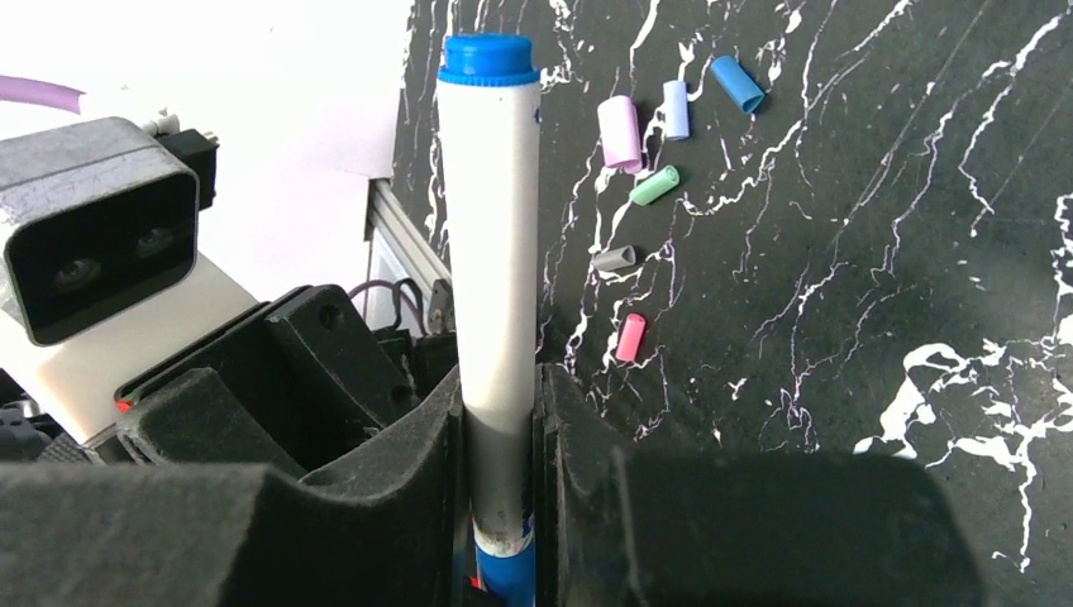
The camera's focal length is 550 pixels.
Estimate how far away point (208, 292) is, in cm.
15.8
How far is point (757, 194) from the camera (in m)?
0.277
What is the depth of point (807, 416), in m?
0.272
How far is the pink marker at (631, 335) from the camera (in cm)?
38.2
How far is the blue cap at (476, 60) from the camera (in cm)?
7.2
